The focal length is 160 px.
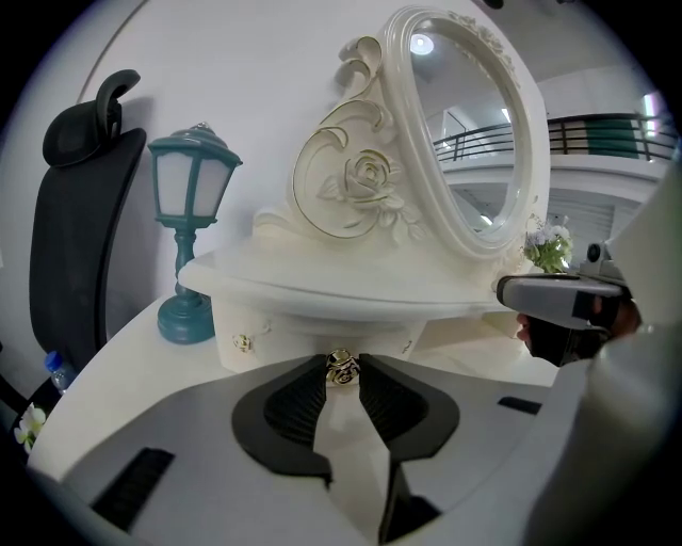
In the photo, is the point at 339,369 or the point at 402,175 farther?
the point at 402,175

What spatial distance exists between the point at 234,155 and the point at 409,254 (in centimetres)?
24.7

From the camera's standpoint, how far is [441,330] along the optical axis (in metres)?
0.251

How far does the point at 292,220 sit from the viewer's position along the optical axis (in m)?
0.175

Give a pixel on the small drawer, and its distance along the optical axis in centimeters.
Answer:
(308, 339), 10.3 centimeters

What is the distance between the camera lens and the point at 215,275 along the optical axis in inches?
2.55

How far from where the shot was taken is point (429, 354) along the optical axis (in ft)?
0.648

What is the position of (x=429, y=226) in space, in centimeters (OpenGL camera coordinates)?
(14.1, 7.3, -22.8)

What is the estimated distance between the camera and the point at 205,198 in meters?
0.096

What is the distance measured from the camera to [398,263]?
234 millimetres

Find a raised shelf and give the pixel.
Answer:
(320, 283)

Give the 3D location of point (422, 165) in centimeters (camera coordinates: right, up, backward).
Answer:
(11.0, 14.4, -17.8)

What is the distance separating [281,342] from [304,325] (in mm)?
22

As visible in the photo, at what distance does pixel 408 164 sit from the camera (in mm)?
182

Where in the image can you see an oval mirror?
(469, 139)

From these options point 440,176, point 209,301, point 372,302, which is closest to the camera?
point 372,302

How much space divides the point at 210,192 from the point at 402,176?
0.218 m

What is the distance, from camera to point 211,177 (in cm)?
9.1

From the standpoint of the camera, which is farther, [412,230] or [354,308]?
[412,230]

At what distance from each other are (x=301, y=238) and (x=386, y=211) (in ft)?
0.380
